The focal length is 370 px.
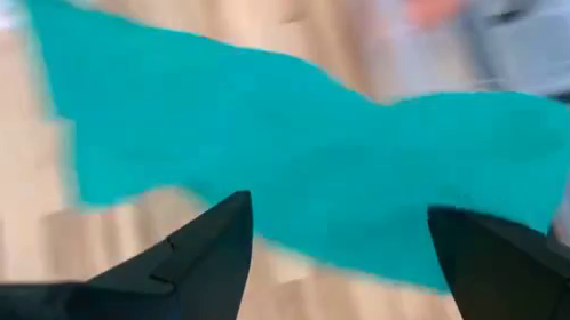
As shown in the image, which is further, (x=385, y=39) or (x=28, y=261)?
(x=385, y=39)

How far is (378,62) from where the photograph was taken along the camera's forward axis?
1.477ft

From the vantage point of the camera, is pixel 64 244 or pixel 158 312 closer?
pixel 158 312

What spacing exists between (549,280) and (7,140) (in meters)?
0.503

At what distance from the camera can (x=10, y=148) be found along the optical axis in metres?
0.419

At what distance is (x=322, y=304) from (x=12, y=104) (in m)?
0.411

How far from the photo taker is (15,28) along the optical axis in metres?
0.442

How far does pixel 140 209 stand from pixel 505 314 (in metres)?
0.397

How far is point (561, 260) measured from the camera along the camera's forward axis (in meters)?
0.062

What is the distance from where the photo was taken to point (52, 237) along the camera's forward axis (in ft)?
1.326

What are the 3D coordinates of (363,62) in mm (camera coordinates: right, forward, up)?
(99, 452, 123)

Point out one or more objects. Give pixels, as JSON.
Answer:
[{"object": "bandage", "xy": [321, 174]}]

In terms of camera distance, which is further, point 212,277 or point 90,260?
point 90,260

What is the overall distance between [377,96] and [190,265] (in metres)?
0.414

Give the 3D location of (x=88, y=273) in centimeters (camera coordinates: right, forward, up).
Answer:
(-20.4, 39.9, -11.9)

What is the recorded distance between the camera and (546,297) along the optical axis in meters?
0.059

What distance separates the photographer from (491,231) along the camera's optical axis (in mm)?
74

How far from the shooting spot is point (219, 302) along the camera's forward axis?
0.079 m
